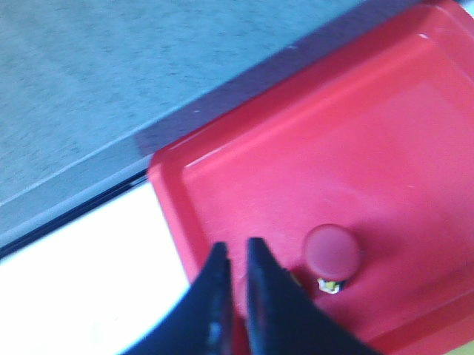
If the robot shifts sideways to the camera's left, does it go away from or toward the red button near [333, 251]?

away from

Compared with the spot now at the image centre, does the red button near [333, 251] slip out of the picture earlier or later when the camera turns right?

later

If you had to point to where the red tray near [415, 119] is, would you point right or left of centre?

right

